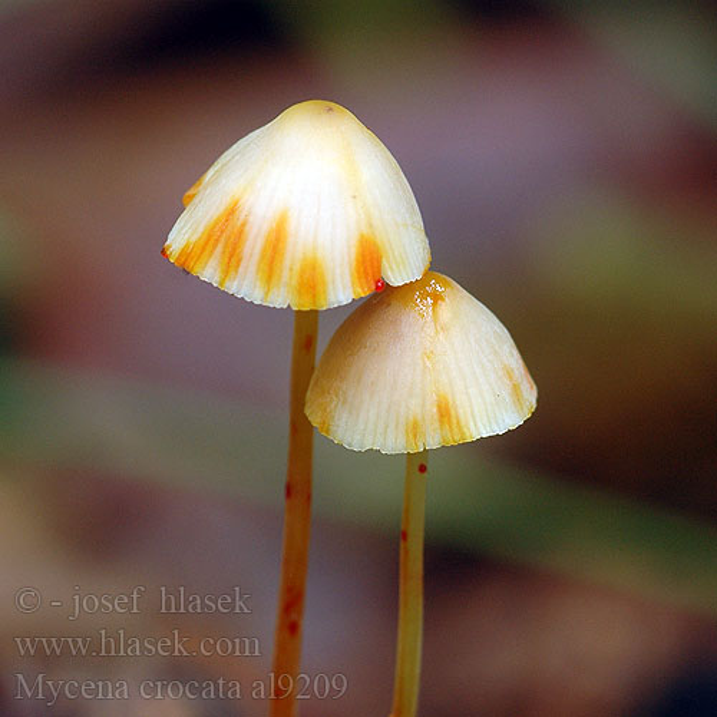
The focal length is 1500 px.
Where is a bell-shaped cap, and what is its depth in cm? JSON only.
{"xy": [303, 215], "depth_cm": 9.2}
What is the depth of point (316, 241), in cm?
9.2
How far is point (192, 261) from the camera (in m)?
0.094
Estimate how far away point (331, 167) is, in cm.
9.3
